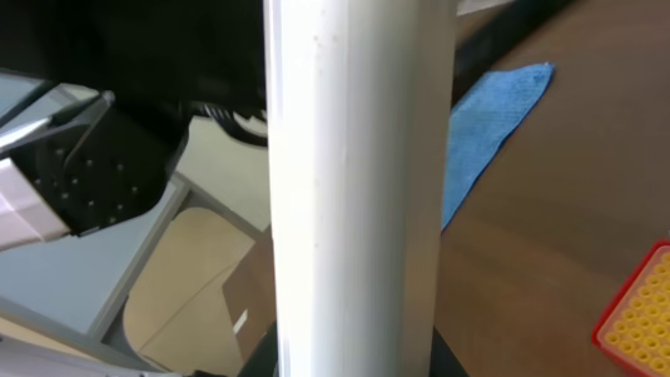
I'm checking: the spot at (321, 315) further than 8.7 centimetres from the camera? No.
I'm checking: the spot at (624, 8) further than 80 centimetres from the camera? No.
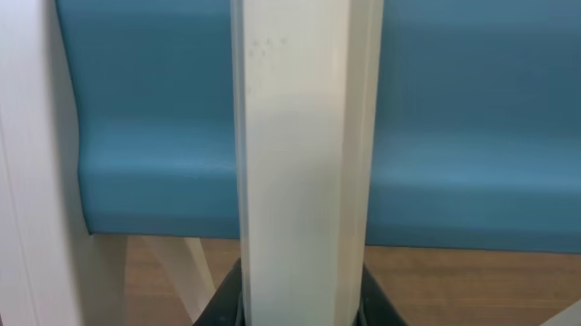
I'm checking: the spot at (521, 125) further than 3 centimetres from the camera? Yes.
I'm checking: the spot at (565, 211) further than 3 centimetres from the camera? Yes.
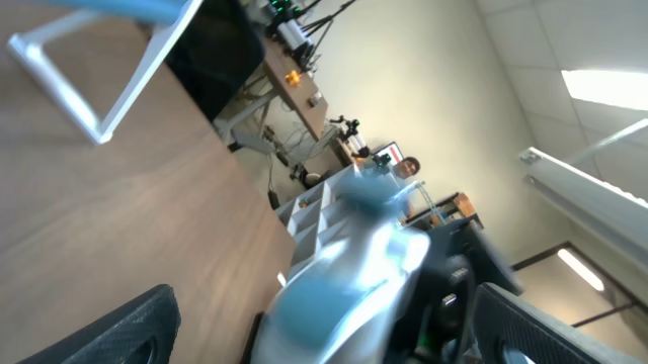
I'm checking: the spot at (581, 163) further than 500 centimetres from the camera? No.
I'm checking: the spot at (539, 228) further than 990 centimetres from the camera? No.
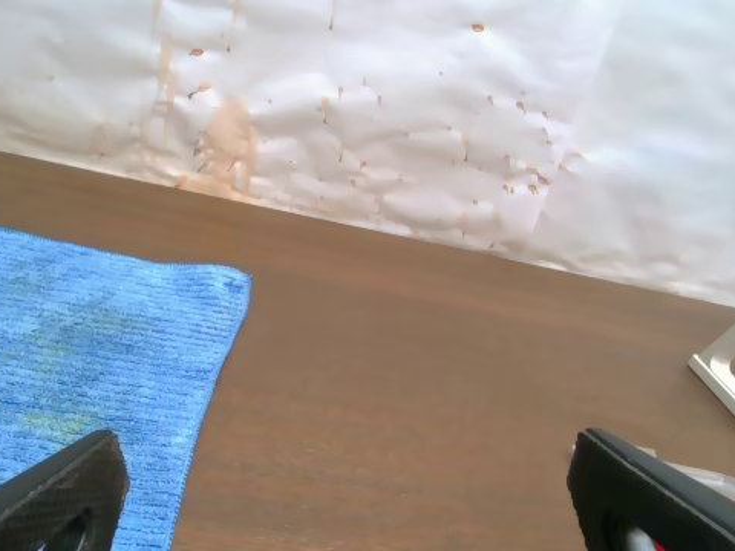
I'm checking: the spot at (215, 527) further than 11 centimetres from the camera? Yes.
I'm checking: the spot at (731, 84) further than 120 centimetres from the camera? No.
